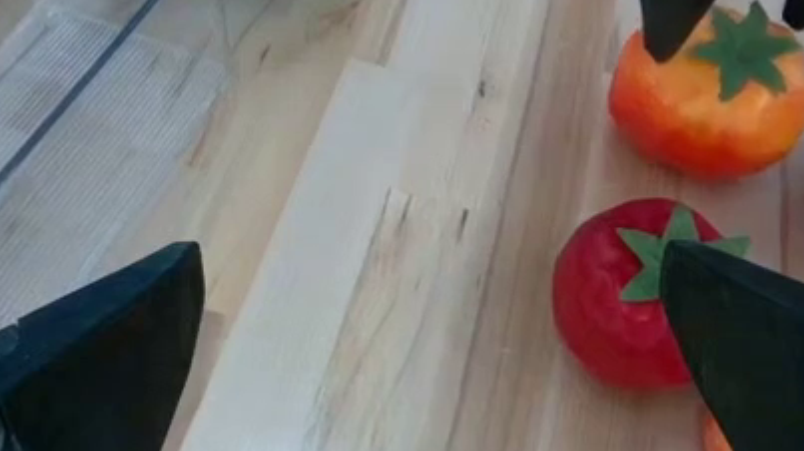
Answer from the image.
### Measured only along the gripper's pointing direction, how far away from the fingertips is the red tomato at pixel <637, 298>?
3 in

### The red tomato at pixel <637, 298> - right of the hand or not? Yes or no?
yes

